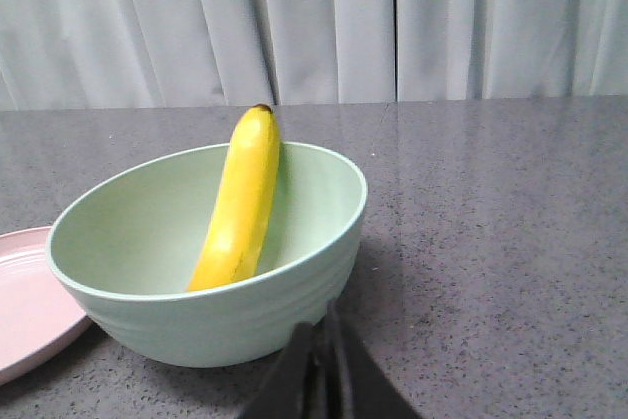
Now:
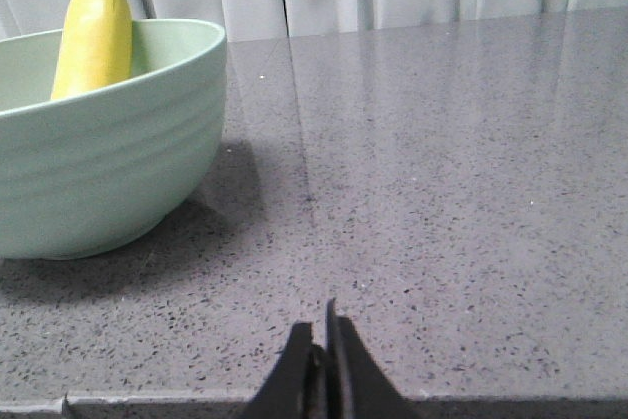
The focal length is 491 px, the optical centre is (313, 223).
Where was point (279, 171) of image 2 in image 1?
[393, 280]
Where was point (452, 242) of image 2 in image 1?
[559, 397]
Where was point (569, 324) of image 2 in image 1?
out of view
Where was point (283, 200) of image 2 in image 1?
[399, 318]
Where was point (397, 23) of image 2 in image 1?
[506, 94]
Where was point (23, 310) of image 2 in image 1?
[189, 409]
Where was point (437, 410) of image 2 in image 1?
out of view
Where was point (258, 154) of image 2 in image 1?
[373, 256]
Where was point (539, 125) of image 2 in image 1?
out of view
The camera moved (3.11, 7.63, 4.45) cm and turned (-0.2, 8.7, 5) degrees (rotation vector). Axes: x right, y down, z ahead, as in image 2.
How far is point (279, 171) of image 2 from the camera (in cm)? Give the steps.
In image 1: (393, 280)
Lens distortion: small
Without the rotation = (393, 280) rotated by (0.2, -8.7, -5) degrees = (322, 274)
Shift in y = 274 - 171 = 103 px
Pixels from centre = 274 - 223 = 51 px
Depth = (focal length · move down - pixels from centre · move ahead) / shift = (491 · 7.63 - 51 · 4.45) / 103 = (3746.33 - 226.95) / 103 = 3519.38 / 103 = 34.2 cm
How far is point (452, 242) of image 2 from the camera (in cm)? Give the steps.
In image 1: (559, 397)
Lens distortion: small
Without the rotation = (559, 397) rotated by (0.2, -8.7, -5) degrees = (484, 367)
Shift in y = 367 - 242 = 125 px
Pixels from centre = 367 - 223 = 144 px
Depth = (focal length · move down - pixels from centre · move ahead) / shift = (491 · 7.63 - 144 · 4.45) / 125 = (3746.33 - 640.8) / 125 = 3105.53 / 125 = 24.8 cm
